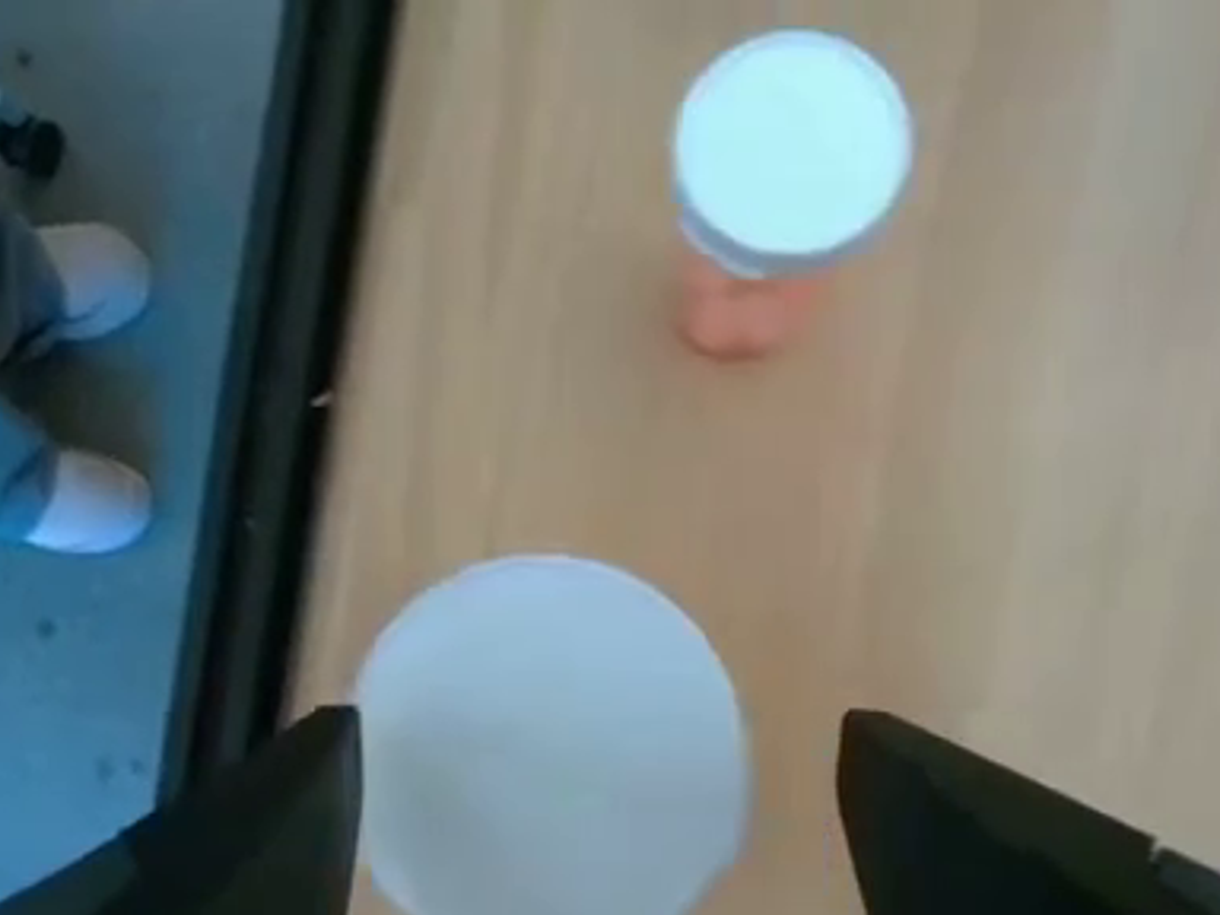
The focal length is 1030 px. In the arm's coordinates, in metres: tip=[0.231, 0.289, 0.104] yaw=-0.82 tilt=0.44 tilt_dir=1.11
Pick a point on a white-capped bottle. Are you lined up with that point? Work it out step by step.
White-capped bottle: pixel (792, 154)
Spot straight below the gripper: (617, 746)
Offset right in the picture ≈ 0.020 m
Offset up in the picture ≈ 0.065 m
Picture right, in the arm's axes = (cos(yaw), sin(yaw)) = (cos(-0.82), sin(-0.82)) = (0.682, -0.731)
Picture up, in the arm's axes = (-sin(yaw), cos(yaw)) = (0.731, 0.682)
Move = offset right × picture right + offset up × picture up = 0.020 × (0.682, -0.731) + 0.065 × (0.731, 0.682) = (0.061, 0.030) m
Goal = tip + move = (0.231, 0.289) + (0.061, 0.030) = (0.292, 0.319) m
Distance to move = √(0.061² + 0.030²) = 0.068 m
Lined up (within 0.02 m)? 0.068 ≥ 0.02, so no
